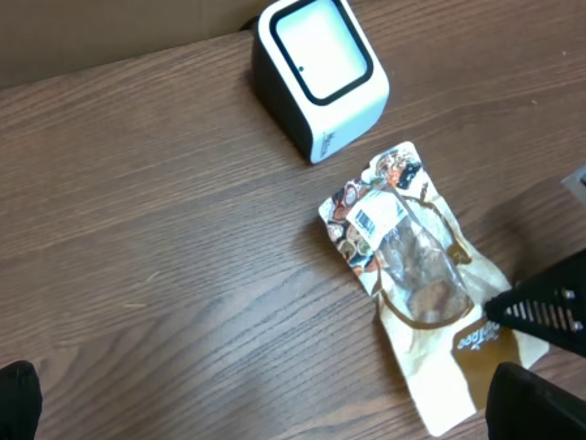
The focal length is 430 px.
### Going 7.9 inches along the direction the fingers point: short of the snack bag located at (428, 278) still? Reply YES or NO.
YES

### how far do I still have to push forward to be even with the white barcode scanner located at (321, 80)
11.9 inches

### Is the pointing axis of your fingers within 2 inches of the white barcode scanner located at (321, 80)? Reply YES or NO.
NO

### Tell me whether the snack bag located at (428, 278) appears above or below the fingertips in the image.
above

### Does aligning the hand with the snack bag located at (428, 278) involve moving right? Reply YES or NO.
YES

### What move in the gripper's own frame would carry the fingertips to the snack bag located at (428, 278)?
right: 6.0 inches; down: 5.1 inches; forward: 10.0 inches

